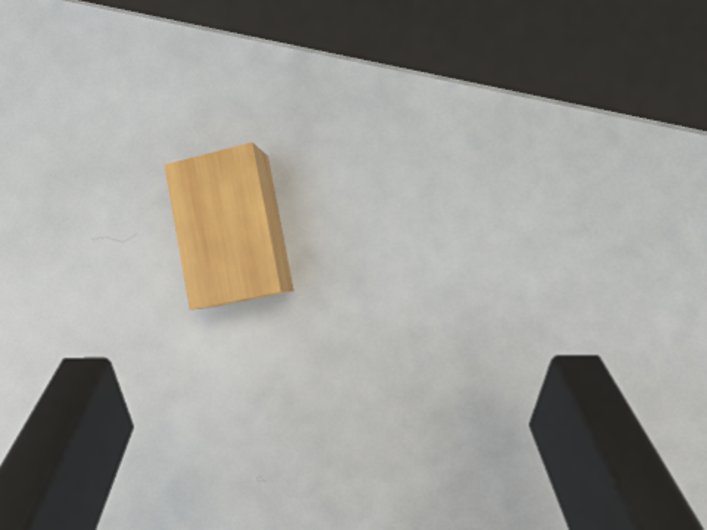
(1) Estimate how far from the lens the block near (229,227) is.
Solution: The camera is 145 millimeters from the block near (229,227).
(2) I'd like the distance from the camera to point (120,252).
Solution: Approximately 166 millimeters.
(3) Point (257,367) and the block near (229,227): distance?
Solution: It comes to 45 millimeters.
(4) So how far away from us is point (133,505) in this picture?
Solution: 162 millimeters.
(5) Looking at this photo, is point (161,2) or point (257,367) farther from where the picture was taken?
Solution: That's point (161,2).
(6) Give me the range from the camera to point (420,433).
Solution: 152 millimeters or so.
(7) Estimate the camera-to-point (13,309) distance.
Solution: Depth: 170 millimeters.
